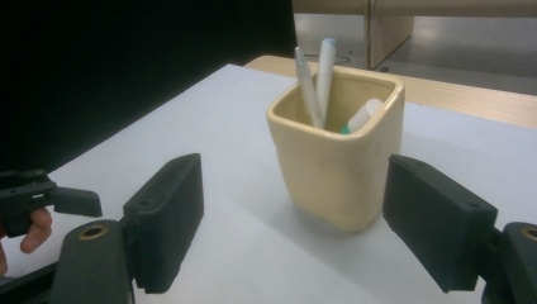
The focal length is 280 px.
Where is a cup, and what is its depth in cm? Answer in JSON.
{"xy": [332, 162], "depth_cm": 18.4}
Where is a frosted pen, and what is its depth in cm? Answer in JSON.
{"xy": [303, 69], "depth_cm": 21.9}
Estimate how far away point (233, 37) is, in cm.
117.5
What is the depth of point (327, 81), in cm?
22.9
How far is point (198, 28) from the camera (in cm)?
100.4
